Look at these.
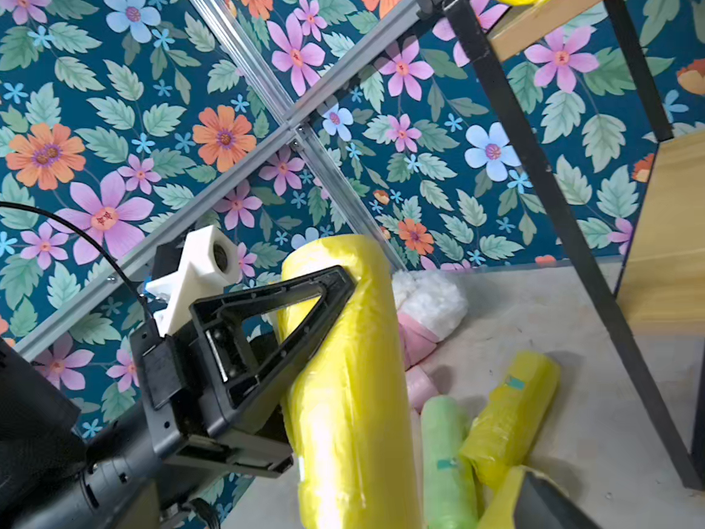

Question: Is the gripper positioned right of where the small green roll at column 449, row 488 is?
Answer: no

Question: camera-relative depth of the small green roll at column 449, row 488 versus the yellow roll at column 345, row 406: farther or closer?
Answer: farther

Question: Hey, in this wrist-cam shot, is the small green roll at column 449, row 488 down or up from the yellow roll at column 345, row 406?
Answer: down

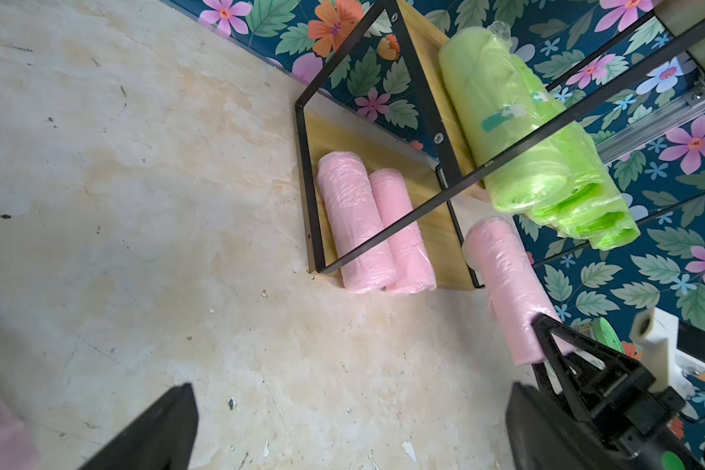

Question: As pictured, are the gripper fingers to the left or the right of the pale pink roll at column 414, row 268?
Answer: left

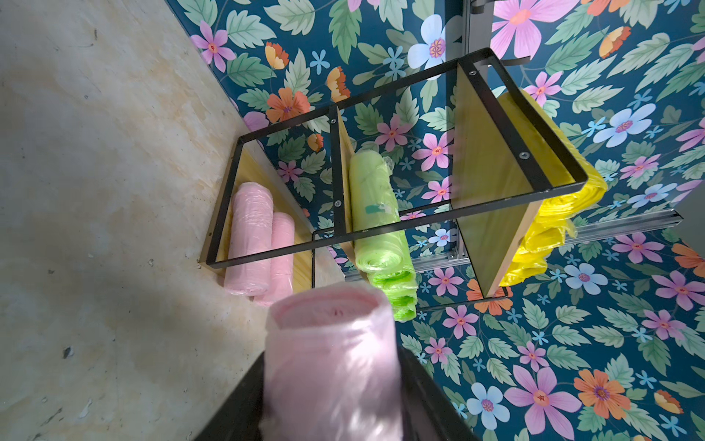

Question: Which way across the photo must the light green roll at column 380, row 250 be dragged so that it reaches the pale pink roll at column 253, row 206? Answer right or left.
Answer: left

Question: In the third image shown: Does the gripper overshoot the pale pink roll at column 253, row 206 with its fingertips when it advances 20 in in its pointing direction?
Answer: yes

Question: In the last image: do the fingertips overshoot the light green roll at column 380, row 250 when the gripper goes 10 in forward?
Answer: yes

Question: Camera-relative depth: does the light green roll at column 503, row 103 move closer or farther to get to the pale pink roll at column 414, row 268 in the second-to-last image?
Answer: farther

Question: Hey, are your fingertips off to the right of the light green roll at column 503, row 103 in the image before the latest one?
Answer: no

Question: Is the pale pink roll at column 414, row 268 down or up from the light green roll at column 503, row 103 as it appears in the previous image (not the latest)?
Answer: down

